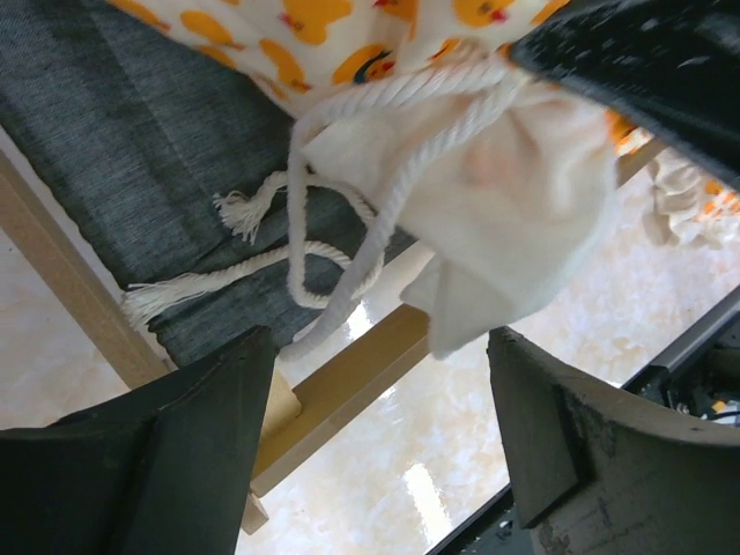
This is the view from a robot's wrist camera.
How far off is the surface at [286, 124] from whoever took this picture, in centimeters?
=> Somewhere near 21.5 centimeters.
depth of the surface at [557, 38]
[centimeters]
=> The surface at [557, 38] sits about 9.6 centimeters away.
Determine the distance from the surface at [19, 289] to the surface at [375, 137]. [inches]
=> Just about 8.3 inches.
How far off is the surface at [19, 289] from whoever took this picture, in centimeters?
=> About 22.4 centimeters.
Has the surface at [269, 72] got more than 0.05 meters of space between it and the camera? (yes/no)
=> yes
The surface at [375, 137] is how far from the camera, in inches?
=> It's 4.8 inches away.
